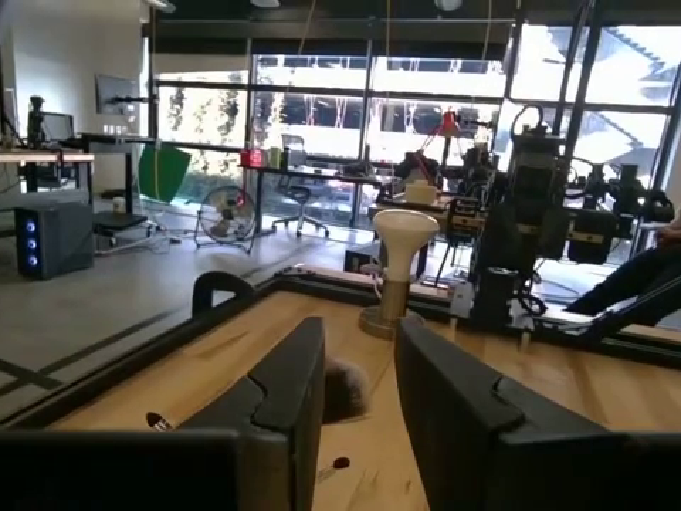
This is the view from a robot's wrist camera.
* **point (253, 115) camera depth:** 4.51 metres.
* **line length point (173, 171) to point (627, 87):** 3.95 metres.
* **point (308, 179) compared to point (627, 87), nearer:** Point (627, 87).
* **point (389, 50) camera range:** 4.01 metres.
